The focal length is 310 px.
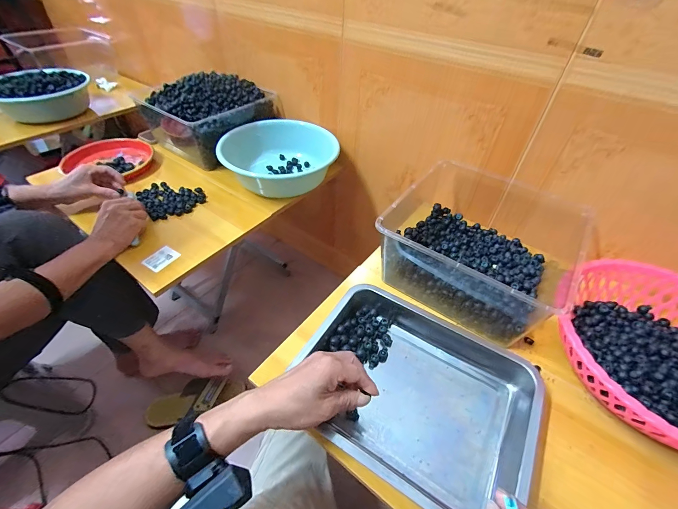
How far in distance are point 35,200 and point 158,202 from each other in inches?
8.84

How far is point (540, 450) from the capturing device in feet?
1.373

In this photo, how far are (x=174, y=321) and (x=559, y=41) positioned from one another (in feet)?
4.100

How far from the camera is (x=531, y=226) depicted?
2.242 feet

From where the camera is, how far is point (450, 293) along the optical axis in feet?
1.701

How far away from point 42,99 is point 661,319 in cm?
182.7

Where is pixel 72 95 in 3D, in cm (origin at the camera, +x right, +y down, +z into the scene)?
(-97.4, -58.3, 114.1)

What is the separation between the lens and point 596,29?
0.468 m

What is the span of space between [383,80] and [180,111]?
532mm

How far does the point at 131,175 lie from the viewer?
82.3 cm

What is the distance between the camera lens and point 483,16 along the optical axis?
0.546 meters

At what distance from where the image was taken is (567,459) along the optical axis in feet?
1.342

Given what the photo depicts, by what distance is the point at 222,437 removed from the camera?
310 mm

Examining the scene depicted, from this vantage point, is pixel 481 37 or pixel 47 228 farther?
pixel 47 228

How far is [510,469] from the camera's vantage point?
0.371m

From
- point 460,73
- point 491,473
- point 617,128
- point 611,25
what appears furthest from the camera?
point 460,73

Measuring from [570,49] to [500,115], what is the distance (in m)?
0.136

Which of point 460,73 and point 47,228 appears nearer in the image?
point 460,73

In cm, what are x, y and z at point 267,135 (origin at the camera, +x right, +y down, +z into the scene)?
(-21.1, -35.2, 92.7)

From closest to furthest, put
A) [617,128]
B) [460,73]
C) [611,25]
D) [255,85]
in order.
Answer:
[611,25] → [617,128] → [460,73] → [255,85]

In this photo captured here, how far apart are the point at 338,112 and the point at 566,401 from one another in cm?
79.1

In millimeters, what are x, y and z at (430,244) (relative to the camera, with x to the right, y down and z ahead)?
(190, -21, 650)

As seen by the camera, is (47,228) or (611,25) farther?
(47,228)
